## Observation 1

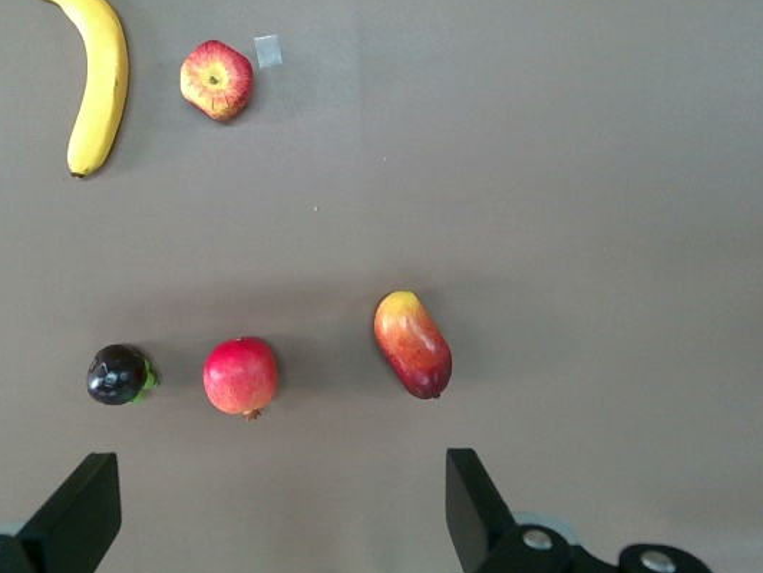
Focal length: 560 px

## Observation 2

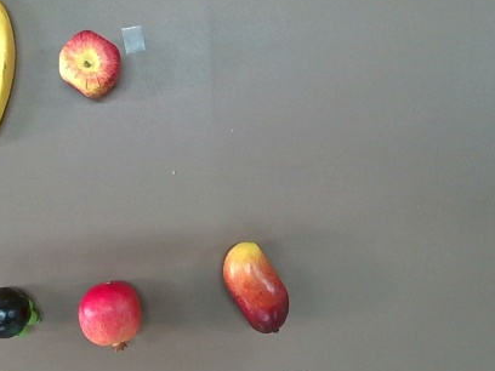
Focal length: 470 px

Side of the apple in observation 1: left.
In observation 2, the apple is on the left.
